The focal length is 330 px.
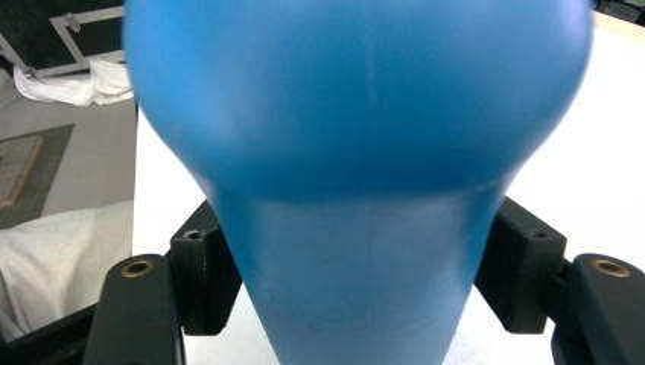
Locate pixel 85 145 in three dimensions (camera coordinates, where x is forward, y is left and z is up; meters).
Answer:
(1.446, 1.039, 0.163)

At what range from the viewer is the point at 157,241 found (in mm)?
215

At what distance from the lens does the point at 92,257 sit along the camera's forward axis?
1.227 ft

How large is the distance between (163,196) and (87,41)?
195.2 centimetres

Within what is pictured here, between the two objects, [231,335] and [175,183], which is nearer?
[231,335]

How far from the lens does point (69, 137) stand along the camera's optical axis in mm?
1490

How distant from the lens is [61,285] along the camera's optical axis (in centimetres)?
35.2

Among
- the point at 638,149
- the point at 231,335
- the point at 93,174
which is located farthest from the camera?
the point at 93,174

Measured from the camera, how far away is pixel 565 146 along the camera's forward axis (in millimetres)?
244

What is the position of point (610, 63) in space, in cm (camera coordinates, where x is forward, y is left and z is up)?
(31.9, -28.0, 11.6)

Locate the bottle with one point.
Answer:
[358, 114]

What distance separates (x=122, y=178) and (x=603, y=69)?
1417 mm

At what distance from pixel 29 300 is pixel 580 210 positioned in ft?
1.615

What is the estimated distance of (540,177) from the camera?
0.740 feet

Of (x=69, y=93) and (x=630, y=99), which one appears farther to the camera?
(x=69, y=93)

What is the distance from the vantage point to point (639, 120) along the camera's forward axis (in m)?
0.258

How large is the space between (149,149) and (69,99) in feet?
6.171

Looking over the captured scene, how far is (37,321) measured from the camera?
0.341 meters
